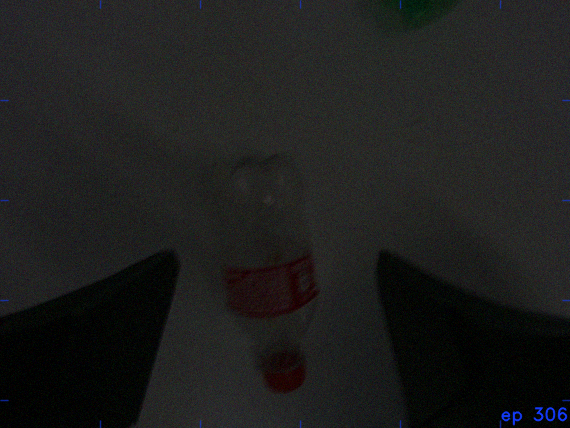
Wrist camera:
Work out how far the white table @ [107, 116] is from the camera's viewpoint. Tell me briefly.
About 9.8 inches.
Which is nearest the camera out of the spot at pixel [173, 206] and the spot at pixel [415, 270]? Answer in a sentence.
The closer one is the spot at pixel [415, 270].
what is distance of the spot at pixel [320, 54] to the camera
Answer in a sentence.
Its depth is about 11.3 inches.
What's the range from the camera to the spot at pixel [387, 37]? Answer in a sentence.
That's 11.9 inches.
